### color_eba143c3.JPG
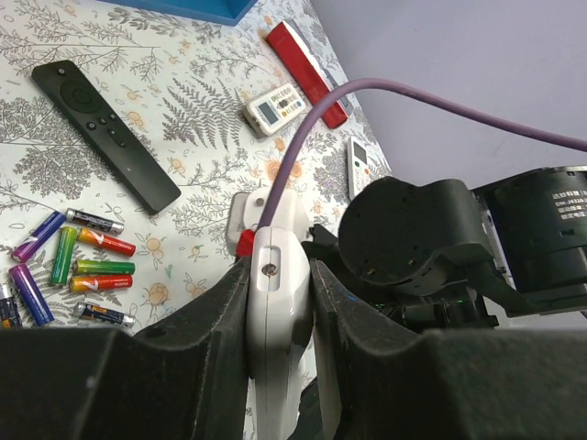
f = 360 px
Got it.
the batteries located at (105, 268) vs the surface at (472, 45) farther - the surface at (472, 45)
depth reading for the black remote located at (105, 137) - 0.306 meters
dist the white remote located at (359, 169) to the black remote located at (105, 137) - 0.414 meters
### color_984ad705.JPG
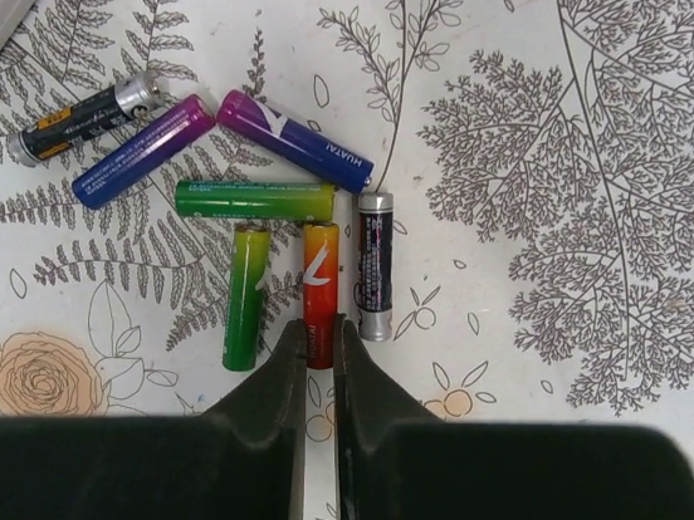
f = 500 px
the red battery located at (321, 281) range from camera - 0.138 meters
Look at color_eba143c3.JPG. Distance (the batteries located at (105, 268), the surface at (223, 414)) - 0.232 meters
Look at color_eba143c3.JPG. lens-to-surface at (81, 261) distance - 0.261 meters
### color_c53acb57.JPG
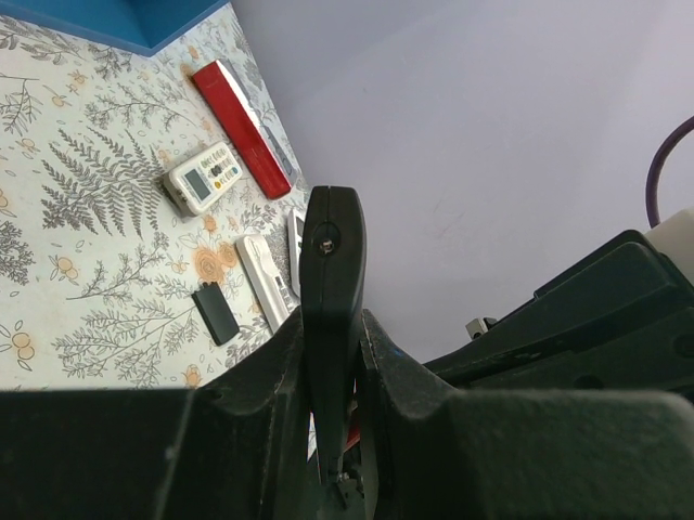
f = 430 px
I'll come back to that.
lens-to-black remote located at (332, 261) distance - 0.084 meters
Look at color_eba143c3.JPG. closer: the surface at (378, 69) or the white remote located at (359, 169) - the white remote located at (359, 169)
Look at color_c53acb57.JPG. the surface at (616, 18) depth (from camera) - 0.635 meters
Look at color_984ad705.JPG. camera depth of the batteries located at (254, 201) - 0.134 meters
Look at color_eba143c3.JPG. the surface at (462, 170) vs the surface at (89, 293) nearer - the surface at (89, 293)
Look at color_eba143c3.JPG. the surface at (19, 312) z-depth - 0.231 meters
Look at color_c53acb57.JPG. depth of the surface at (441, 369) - 0.159 meters
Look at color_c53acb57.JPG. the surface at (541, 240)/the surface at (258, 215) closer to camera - the surface at (258, 215)
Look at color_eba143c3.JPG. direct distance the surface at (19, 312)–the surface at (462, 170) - 0.751 meters
